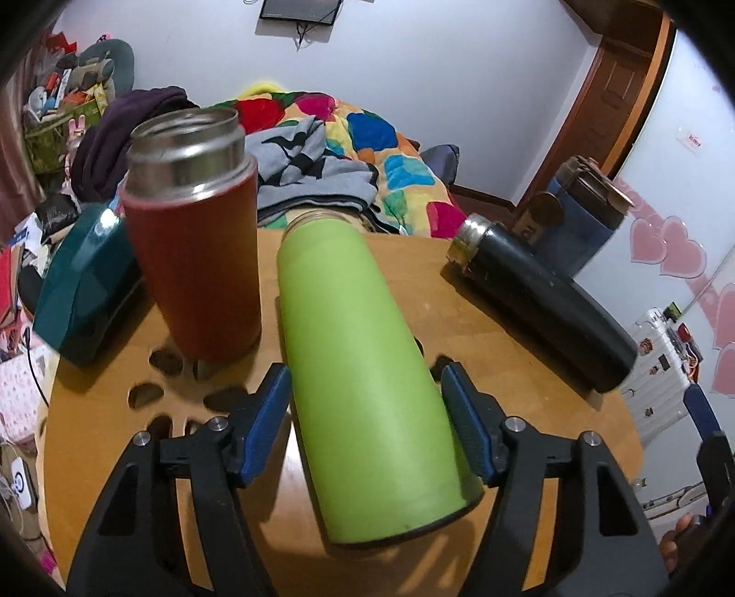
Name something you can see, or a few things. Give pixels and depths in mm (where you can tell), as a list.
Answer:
- green cup (362, 367): 103 mm
- red cup (197, 256): 92 mm
- teal case (83, 284)
- round wooden table (505, 340): 221 mm

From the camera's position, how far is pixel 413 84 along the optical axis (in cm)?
139.2

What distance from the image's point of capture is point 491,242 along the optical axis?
0.214m

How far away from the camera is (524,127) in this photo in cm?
170.7

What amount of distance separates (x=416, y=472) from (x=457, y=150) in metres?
1.970

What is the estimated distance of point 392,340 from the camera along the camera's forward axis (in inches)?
4.45

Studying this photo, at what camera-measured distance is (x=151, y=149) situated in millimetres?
64

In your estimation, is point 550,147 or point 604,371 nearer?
point 604,371

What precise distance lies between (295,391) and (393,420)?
5.1cm

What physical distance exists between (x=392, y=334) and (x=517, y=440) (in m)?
0.065

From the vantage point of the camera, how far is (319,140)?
1.888 ft

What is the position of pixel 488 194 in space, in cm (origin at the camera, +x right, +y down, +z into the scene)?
(106.7, -90.8, 222.8)

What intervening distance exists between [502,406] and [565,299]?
10.3 cm

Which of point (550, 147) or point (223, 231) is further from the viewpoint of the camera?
point (550, 147)

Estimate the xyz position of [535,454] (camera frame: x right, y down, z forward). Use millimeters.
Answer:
(46, 43, 59)

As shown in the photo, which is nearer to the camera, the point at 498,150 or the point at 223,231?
the point at 223,231

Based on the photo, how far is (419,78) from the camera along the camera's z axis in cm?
136.2

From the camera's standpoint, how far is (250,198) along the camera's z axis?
0.100 metres
